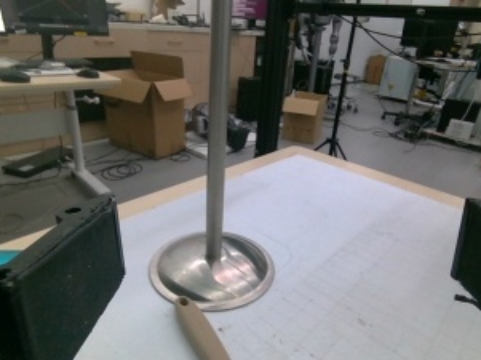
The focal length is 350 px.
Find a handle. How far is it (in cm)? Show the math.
Position in the image: (206, 344)
Opposite edges: (194, 350), (216, 337)
Size in the image = √((216 - 194)² + (350 - 337)²) = 26 px
True size ≈ 2.2 cm
Distance from the camera = focal length × true size / size in the image = 350 × 2.2 / 26 = 29.6 cm
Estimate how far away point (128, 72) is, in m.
2.50
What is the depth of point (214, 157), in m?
0.35
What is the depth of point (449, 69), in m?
3.72
